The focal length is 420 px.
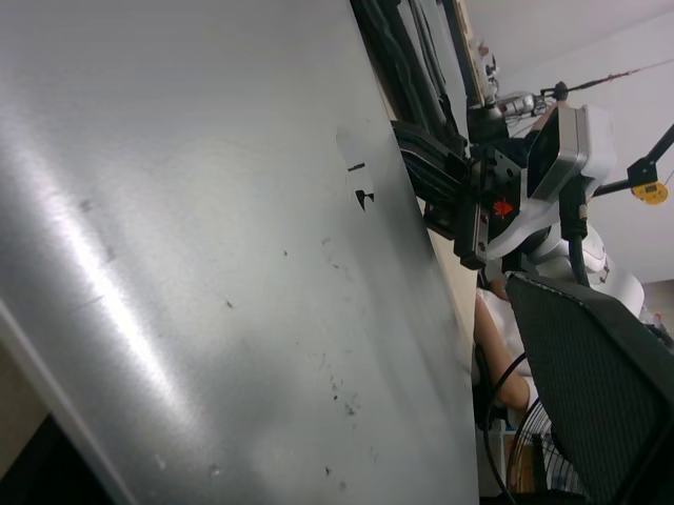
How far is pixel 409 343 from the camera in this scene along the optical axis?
19.2 centimetres

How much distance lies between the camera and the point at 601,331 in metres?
0.07

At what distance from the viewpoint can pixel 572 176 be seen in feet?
0.70

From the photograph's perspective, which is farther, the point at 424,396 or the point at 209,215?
the point at 424,396

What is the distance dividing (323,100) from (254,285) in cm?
9.5

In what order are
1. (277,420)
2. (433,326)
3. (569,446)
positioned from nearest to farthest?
(569,446)
(277,420)
(433,326)

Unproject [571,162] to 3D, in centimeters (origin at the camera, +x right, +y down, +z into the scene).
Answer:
(11.7, -4.4, 20.3)

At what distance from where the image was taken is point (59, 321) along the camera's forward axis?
0.223ft

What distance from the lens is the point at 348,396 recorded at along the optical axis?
0.13 metres

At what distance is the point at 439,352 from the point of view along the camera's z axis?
23.6cm

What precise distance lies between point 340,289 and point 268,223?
0.134 ft

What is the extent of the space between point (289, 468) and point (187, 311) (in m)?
0.05

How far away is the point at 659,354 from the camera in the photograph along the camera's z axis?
0.06m

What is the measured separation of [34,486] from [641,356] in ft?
0.31

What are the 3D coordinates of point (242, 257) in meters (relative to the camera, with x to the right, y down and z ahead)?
(-0.023, 0.001, 0.102)

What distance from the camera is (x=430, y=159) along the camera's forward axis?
0.822 ft

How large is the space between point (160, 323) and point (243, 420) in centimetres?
3.0

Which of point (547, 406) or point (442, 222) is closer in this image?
point (547, 406)

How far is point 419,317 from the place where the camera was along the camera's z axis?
216 mm

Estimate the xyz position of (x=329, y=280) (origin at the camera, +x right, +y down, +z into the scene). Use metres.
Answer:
(-0.002, 0.010, 0.138)

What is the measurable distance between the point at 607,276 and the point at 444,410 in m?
0.21

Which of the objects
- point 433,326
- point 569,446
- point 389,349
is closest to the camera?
point 569,446

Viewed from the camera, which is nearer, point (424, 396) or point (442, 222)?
point (424, 396)
